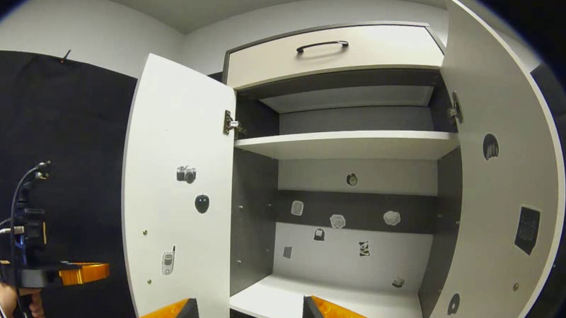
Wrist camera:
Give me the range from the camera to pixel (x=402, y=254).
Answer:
It's about 18.4 inches away.
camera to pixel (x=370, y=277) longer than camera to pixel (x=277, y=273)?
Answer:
No.
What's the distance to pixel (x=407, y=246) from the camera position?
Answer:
Roughly 18.5 inches from the viewpoint.
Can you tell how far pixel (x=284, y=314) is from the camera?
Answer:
Pixel (x=284, y=314) sits about 14.3 inches away.
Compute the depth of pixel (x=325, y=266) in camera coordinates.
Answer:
Somewhere near 22.1 inches.
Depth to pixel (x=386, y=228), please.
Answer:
Its depth is about 20.2 inches.
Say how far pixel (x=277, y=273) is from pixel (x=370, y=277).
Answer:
12.5 inches or so.
